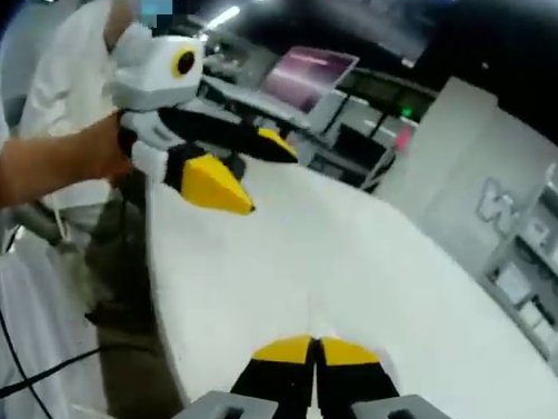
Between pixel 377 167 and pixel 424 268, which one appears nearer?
pixel 424 268

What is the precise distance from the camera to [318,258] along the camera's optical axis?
0.882 feet

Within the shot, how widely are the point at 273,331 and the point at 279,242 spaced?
0.394 ft

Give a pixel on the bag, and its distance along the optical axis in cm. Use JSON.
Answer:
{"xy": [311, 310], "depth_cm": 18.8}

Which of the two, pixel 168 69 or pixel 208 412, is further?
pixel 168 69

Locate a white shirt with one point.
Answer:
[62,76]

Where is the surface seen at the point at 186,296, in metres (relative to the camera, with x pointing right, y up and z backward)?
(-0.064, -0.057, -0.142)

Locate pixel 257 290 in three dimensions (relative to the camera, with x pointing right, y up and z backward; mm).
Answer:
(-19, -65, -181)

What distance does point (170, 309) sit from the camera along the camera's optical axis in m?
0.126

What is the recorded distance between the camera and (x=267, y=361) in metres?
0.078

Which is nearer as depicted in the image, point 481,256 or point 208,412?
point 208,412

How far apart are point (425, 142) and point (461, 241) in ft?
3.310

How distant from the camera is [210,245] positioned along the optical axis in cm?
20.1

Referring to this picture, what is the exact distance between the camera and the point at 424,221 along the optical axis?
1.857 metres

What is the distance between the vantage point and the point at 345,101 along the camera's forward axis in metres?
3.147

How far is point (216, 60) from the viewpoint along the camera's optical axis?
9.537ft

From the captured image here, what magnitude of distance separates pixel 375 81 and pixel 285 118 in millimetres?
3147

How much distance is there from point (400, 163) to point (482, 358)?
218.0 centimetres

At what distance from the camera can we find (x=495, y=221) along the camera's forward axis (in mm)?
1349
